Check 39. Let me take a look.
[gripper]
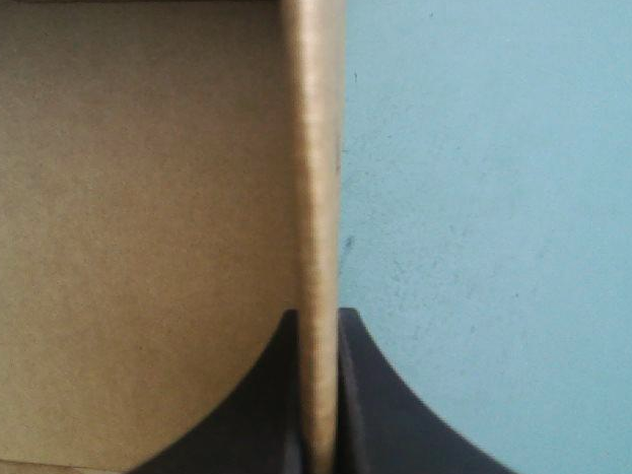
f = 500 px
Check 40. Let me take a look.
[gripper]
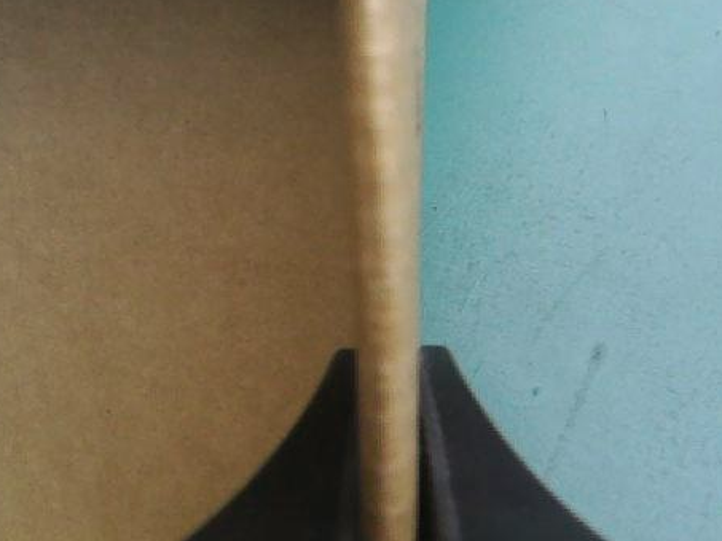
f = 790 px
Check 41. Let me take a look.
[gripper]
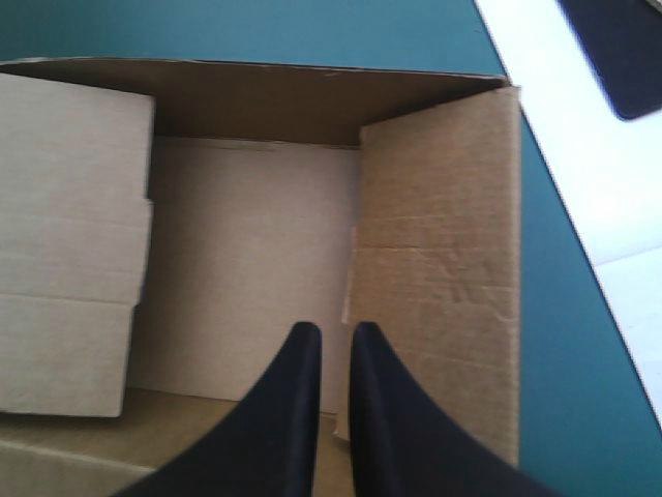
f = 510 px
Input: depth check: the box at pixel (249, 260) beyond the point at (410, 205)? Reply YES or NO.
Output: YES
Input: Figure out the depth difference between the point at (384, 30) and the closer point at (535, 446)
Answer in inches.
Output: 2.4
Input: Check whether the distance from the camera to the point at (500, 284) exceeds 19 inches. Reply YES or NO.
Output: NO
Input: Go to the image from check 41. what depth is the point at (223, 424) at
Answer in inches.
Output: 3.0
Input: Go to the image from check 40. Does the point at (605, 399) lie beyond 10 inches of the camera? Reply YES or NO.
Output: YES
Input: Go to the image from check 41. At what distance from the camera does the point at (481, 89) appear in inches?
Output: 9.5
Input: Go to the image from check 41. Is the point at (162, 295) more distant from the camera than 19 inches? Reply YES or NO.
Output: NO
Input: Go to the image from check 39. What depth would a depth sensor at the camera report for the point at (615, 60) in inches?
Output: 17.0
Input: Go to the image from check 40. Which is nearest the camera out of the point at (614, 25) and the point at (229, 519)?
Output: point at (229, 519)
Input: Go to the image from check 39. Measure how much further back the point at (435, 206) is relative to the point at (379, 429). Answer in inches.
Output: 12.9
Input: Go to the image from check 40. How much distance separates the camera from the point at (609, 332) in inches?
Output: 16.4
